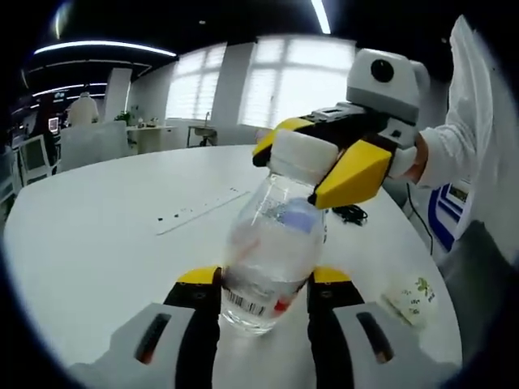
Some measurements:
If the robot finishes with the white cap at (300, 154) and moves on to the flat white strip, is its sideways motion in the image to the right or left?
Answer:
Left
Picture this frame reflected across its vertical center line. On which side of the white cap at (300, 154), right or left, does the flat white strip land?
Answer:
Right
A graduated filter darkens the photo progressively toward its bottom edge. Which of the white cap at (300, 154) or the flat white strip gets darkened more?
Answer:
The flat white strip
